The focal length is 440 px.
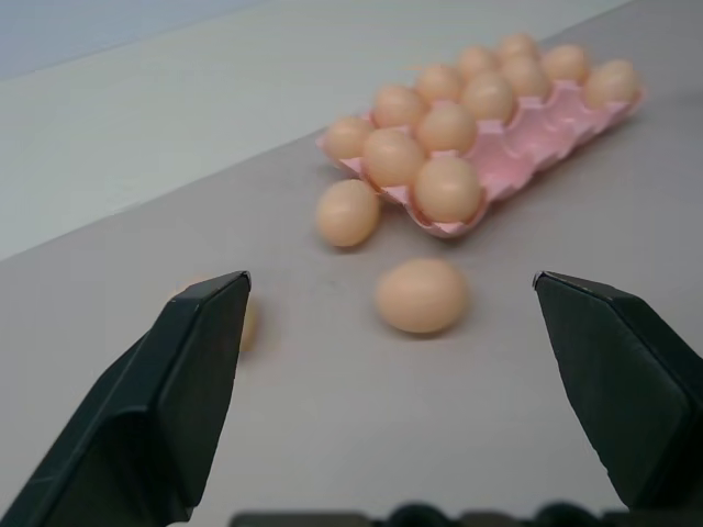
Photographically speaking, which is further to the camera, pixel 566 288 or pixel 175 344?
pixel 566 288

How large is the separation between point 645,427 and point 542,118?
27.7 cm

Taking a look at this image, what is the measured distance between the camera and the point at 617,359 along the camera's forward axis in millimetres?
73

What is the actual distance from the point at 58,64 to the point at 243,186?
0.43 metres

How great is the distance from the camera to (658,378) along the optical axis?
0.06 metres

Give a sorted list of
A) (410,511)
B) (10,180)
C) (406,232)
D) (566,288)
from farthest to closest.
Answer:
1. (10,180)
2. (406,232)
3. (566,288)
4. (410,511)

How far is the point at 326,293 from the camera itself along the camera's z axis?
9.49 inches

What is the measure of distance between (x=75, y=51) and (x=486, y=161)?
567 millimetres

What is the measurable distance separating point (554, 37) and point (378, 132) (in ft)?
0.97

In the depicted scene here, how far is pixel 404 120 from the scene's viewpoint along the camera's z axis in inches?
12.04

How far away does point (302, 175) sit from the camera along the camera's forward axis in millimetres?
329

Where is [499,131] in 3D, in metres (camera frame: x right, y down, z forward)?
(0.095, -0.087, 0.279)

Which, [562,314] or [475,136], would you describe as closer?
[562,314]

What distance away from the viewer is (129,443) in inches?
2.37

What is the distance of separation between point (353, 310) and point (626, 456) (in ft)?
0.55

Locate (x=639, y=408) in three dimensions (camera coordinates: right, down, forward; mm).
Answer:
(45, 23, 67)

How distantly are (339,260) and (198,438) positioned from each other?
192 mm

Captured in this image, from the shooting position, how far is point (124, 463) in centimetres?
6.0

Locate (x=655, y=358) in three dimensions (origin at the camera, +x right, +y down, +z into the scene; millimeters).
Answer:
(46, 14, 65)

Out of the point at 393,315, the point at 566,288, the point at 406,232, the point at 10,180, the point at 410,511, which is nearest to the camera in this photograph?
the point at 410,511

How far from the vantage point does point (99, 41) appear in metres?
0.56

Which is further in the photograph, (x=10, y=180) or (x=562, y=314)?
(x=10, y=180)

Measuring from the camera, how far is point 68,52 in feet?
1.81
